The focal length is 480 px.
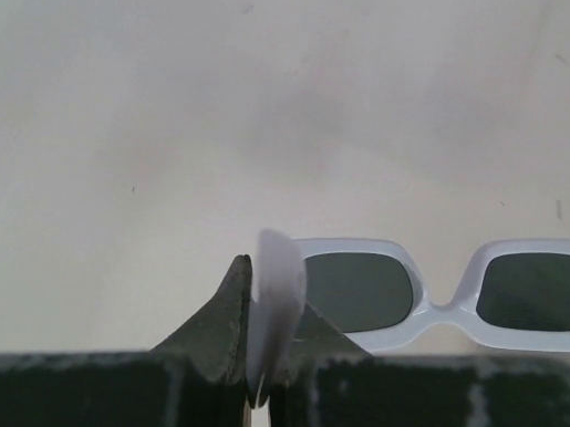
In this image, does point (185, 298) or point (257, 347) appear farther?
point (185, 298)

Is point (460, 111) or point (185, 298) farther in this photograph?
point (460, 111)

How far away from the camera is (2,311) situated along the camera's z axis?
0.839 feet

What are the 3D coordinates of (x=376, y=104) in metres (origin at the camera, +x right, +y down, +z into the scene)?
(0.059, -0.070, 0.310)

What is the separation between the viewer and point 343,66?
308mm

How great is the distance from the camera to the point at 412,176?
31.2cm

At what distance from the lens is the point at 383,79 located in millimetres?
313

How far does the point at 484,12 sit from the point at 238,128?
19.2cm

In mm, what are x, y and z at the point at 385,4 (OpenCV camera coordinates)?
(66, -138, 317)

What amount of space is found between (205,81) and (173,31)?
1.41 inches

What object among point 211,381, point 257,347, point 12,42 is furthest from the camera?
point 12,42

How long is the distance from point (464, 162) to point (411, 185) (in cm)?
4.2

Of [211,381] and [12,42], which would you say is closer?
[211,381]

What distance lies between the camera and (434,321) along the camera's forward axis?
19.4 centimetres

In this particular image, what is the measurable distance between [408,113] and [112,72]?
18.7 cm

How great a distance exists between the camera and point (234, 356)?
0.239 ft

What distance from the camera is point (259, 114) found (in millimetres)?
294

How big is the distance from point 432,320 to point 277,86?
0.172 metres

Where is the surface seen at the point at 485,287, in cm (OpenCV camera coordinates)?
(8.1, 3.0, 19.6)

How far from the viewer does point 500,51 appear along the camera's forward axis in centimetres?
33.2

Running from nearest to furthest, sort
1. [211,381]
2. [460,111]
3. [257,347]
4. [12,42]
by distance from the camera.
[211,381] → [257,347] → [12,42] → [460,111]

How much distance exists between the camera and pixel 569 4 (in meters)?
0.347

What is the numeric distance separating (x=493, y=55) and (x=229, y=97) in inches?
7.28
